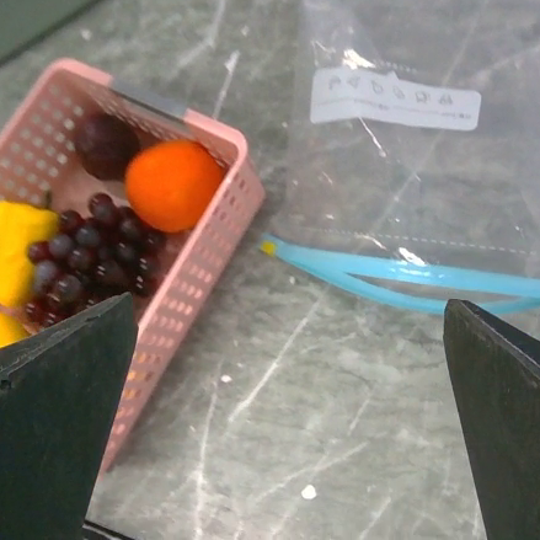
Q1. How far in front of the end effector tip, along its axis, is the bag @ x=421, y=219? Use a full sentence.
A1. The remaining forward travel before the fingers are even with the bag @ x=421, y=219 is 21.2 cm.

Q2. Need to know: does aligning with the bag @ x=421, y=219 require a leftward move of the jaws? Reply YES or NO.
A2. NO.

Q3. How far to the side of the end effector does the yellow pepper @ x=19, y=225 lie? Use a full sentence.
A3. To be in line with the yellow pepper @ x=19, y=225, the fingertips should slide 22.8 cm left.

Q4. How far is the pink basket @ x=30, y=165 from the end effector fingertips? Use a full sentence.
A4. Distance from the claw tips to the pink basket @ x=30, y=165 is estimated at 41.3 cm.

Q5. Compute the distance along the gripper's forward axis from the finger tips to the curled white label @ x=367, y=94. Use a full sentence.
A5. The forward offset of the curled white label @ x=367, y=94 from the gripper's fingertips along the approach axis is 23.8 cm.

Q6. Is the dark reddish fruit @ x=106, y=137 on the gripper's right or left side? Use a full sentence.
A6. To reach the dark reddish fruit @ x=106, y=137, the hand has to go left.

